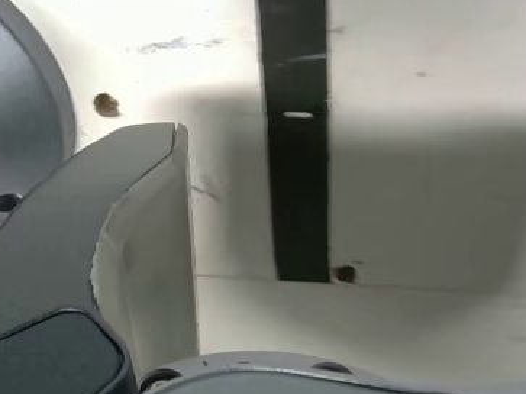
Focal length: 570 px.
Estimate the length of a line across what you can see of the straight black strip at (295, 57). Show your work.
Real size ≈ 1.9 cm
Edges: (261, 58), (326, 57)
Size in the image = √((326 - 261)² + (58 - 57)²) = 65 px
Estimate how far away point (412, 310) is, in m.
0.207
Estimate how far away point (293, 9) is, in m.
0.158
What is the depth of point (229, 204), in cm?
20.0
